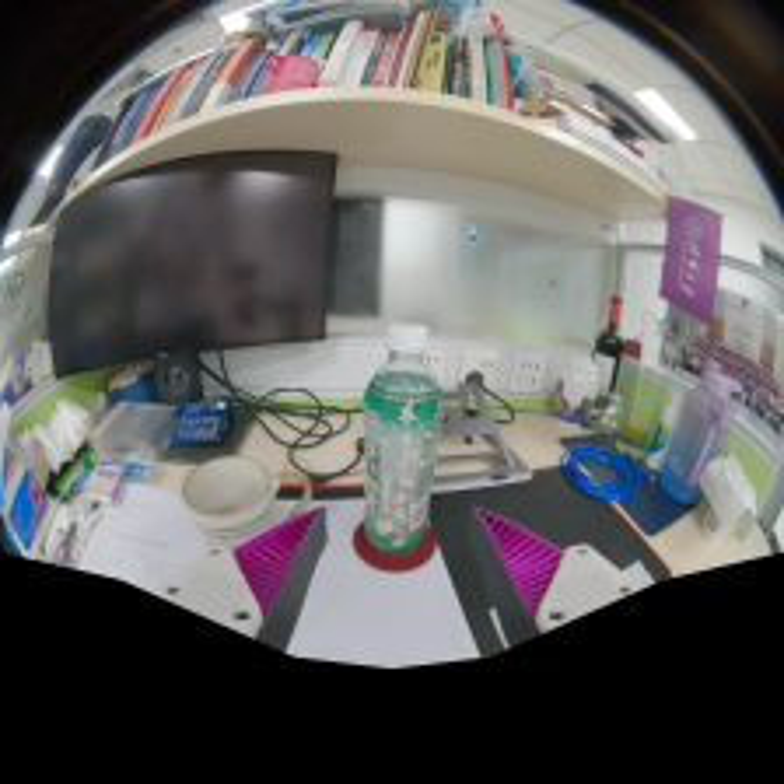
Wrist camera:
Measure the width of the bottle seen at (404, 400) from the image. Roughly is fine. 55 millimeters
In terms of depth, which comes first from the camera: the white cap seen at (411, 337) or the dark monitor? the white cap
